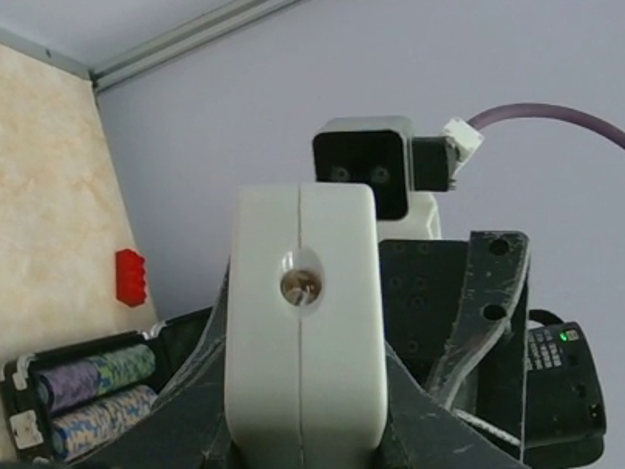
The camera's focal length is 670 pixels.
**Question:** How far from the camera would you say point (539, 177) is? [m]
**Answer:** Its depth is about 0.802 m.

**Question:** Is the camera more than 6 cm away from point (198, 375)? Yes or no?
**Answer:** yes

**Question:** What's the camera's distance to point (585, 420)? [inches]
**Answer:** Point (585, 420) sits about 11.7 in away.

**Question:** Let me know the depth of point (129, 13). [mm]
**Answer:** Its depth is about 842 mm.

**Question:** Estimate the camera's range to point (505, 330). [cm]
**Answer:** 23.5 cm.

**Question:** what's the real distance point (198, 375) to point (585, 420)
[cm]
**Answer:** Straight line: 24.1 cm.

